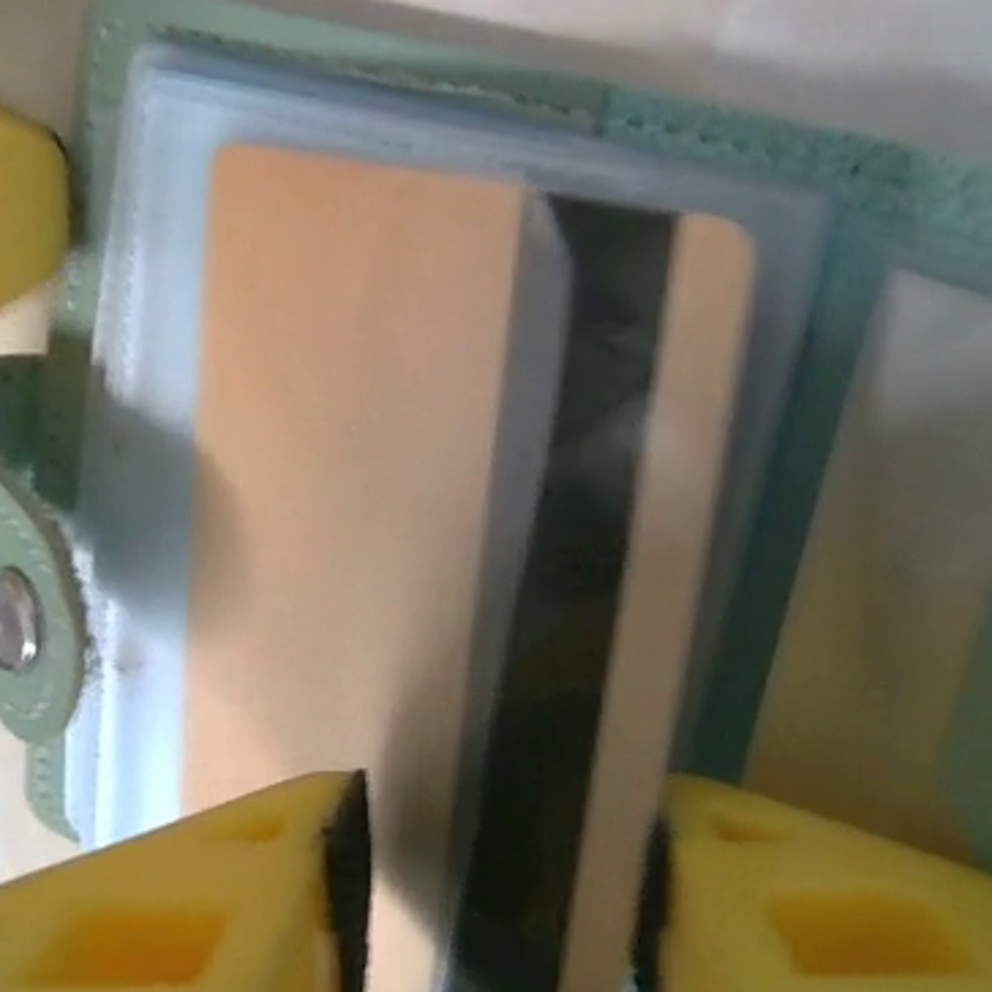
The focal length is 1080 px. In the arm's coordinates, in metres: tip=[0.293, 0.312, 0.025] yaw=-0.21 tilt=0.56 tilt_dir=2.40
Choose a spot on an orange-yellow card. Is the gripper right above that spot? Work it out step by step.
Orange-yellow card: at (344, 521)
Spot straight below the gripper: (501, 825)
Gap right in the picture ~ -0.017 m
Gap up in the picture ~ 0.025 m
Picture right, in the arm's axes = (cos(yaw), sin(yaw)) = (cos(-0.21), sin(-0.21)) = (0.978, -0.208)
Picture up, in the arm's axes = (-sin(yaw), cos(yaw)) = (0.208, 0.978)
Move = gap right * picture right + gap up * picture up = -0.017 * (0.978, -0.208) + 0.025 * (0.208, 0.978) = (-0.011, 0.028) m
New position = tip + move = (0.293, 0.312) + (-0.011, 0.028) = (0.282, 0.340) m
Length of the move = sqrt((-0.011)**2 + 0.028**2) = 0.030 m
Lined up (within 0.02 m)? 0.030 >= 0.02, so no
